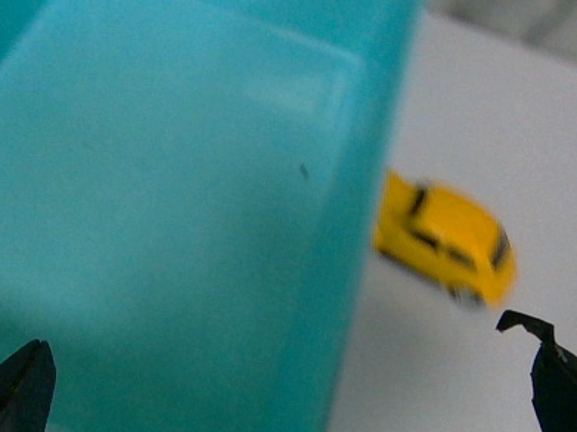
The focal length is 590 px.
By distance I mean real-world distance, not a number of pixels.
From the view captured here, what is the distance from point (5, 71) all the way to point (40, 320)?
0.573 feet

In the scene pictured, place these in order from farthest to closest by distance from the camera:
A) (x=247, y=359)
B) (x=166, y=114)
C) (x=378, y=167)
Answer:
(x=166, y=114)
(x=247, y=359)
(x=378, y=167)

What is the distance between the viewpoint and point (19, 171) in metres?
0.326

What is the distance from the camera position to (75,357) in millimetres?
278

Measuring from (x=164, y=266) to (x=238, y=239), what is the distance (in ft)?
0.157

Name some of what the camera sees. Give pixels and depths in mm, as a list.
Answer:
- toy (444, 239): 321 mm
- turquoise box (111, 154): 351 mm

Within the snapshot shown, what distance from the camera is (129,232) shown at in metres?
0.325

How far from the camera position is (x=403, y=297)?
35.1 cm

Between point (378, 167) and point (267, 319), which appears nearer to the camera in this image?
point (378, 167)

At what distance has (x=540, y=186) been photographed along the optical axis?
43.4 centimetres

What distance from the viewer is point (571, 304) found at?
38.2cm

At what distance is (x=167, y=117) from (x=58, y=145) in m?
0.072

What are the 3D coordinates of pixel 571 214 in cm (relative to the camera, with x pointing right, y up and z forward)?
(19.4, 0.1, 42.6)

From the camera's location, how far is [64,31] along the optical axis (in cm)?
39.0

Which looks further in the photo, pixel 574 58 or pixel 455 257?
pixel 574 58

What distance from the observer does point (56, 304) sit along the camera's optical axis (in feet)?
0.952

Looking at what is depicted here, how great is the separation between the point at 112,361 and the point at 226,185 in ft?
0.429

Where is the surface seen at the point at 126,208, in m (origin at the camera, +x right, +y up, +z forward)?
(-0.094, 0.004, 0.333)
